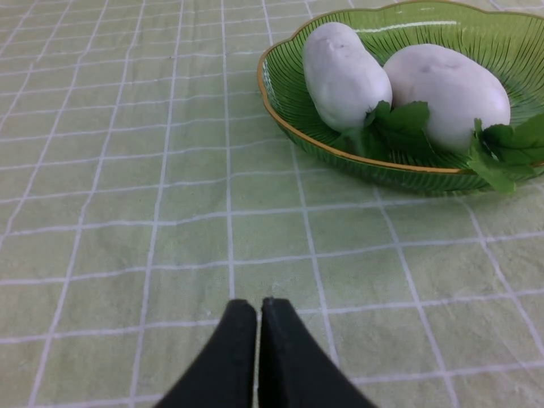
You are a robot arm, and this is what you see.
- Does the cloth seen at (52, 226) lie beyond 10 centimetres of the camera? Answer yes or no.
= yes
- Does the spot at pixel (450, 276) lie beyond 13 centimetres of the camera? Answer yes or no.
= yes
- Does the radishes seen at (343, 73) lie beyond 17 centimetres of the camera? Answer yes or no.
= yes
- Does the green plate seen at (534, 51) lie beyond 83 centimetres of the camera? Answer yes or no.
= no
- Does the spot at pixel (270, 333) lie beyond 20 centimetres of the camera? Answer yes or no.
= no
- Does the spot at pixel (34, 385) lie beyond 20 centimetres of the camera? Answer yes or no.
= yes
